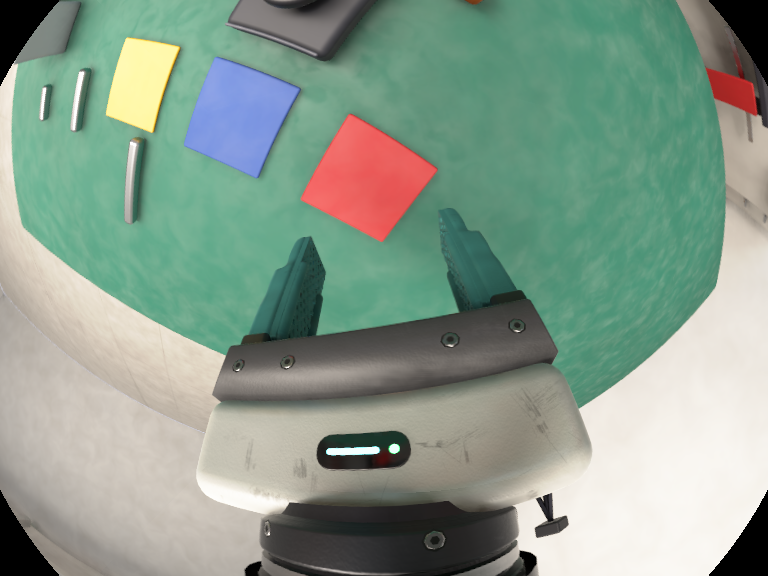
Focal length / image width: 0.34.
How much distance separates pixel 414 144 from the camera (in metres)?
0.218

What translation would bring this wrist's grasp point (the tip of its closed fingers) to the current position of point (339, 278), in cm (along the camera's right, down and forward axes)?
(-5.1, 1.5, 16.7)

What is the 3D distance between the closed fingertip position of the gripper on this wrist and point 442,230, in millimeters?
38

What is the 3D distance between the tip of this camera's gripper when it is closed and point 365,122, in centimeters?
13.0

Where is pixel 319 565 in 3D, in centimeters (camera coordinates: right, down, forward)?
(-1.0, 4.3, 2.3)

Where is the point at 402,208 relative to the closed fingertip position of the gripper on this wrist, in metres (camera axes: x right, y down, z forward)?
(0.022, -0.054, 0.106)

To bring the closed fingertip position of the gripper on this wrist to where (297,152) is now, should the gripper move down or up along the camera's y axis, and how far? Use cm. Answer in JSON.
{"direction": "up", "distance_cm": 10.2}

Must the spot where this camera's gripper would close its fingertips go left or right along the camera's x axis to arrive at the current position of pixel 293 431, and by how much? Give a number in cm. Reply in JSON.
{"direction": "left", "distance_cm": 1.6}

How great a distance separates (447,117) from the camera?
20.1cm

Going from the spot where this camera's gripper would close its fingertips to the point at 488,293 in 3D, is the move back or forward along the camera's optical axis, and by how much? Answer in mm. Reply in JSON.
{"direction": "back", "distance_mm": 68}

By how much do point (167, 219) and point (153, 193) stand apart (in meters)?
0.040

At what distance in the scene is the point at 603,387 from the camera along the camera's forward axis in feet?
2.308

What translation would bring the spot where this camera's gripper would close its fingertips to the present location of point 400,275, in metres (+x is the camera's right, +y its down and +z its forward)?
(0.024, 0.011, 0.168)

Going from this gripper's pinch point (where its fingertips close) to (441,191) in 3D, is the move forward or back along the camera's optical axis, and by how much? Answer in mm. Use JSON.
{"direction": "forward", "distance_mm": 99}

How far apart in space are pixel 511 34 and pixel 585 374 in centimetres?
81.3

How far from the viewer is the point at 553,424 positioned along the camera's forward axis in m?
0.039

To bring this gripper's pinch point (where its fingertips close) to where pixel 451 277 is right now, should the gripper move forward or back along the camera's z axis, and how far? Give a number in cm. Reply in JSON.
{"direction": "back", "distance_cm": 2.3}

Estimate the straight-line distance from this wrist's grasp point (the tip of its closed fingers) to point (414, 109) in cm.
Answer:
14.4

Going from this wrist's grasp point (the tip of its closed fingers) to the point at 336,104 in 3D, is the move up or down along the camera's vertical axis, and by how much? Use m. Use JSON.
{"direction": "up", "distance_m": 0.136}

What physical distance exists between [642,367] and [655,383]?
0.160 metres
